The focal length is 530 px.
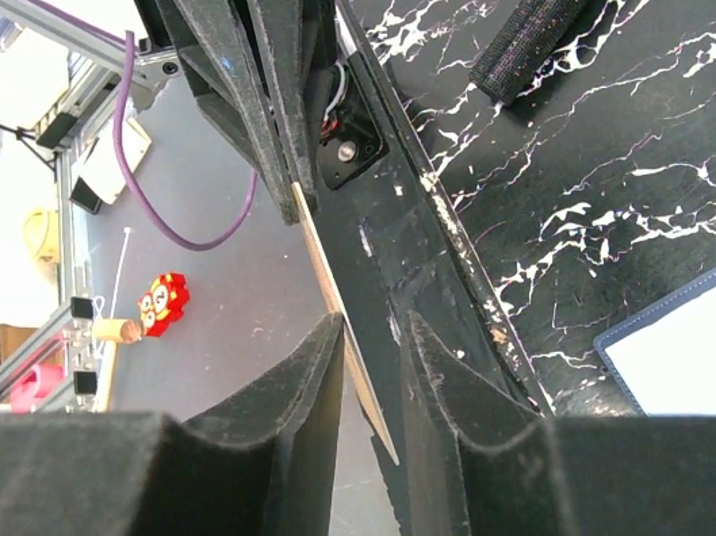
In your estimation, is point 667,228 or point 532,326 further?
point 532,326

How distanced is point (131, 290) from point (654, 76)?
0.612 m

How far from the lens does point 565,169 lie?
35.9 centimetres

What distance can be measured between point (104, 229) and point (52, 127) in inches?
11.50

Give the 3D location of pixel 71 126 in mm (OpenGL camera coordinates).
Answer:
(-497, 245, -924)

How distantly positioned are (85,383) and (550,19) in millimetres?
656

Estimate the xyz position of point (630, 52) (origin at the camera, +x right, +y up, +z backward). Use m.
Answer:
(0.184, 0.146, -0.347)

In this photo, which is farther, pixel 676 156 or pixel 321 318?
pixel 321 318

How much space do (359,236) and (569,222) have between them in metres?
0.180

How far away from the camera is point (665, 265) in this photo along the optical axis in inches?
12.14

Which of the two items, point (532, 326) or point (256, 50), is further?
point (532, 326)

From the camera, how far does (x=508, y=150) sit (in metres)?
0.390

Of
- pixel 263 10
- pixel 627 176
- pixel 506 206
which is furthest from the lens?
pixel 506 206

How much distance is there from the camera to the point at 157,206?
27.10 inches

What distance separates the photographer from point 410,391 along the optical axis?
109 millimetres

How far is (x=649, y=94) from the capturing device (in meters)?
0.334

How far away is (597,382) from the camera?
0.319 m

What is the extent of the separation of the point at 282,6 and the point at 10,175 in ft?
9.407

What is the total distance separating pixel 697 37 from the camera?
322mm

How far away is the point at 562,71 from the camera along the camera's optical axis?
375 millimetres

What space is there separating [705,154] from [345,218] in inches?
10.97

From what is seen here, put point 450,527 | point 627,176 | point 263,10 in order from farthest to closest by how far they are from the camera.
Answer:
point 627,176 > point 263,10 > point 450,527

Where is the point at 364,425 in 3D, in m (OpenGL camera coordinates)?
(0.006, -0.123, -0.417)
